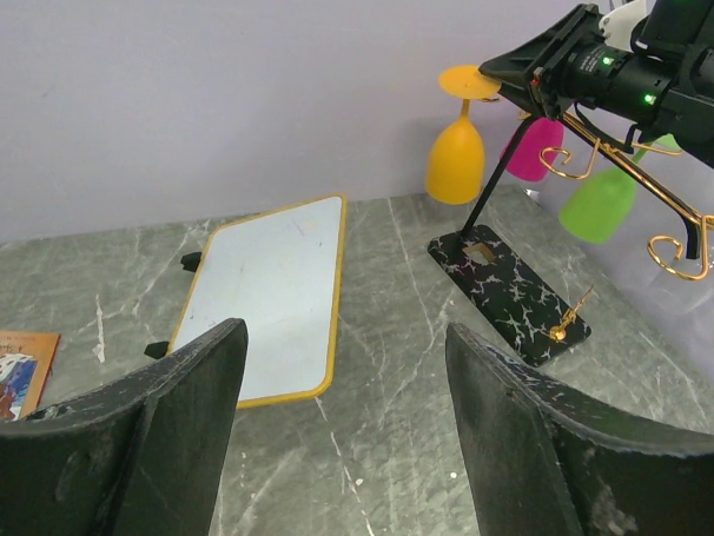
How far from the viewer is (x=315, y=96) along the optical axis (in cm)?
64.5

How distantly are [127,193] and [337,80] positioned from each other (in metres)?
0.331

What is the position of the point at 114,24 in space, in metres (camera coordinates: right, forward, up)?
(-0.255, 0.481, 0.257)

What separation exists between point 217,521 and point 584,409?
0.449 m

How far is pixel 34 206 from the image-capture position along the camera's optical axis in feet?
1.944

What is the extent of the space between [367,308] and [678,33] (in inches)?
17.98

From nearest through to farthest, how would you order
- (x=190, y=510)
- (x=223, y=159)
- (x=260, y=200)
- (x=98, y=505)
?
(x=98, y=505), (x=190, y=510), (x=223, y=159), (x=260, y=200)

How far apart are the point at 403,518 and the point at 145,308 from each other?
0.400 m

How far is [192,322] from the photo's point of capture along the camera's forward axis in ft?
1.788

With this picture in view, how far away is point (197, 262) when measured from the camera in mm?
626

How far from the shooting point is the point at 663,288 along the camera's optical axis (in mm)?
803

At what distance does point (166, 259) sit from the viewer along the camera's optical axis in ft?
2.129

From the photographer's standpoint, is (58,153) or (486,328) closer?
(58,153)

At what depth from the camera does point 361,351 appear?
2.019 feet

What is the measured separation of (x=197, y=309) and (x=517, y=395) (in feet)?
1.682

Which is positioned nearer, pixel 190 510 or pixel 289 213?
pixel 190 510

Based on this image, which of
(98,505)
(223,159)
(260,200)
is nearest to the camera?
(98,505)

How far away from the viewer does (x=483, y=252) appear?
78.3cm

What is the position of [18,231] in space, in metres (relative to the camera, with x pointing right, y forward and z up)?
(-0.456, 0.608, 0.049)

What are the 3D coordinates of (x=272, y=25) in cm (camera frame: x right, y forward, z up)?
(-10.1, 55.0, 29.0)

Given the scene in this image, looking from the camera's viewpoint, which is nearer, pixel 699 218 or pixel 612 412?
pixel 612 412

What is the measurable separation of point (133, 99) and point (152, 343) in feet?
0.956

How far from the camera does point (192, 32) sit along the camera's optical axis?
0.519m
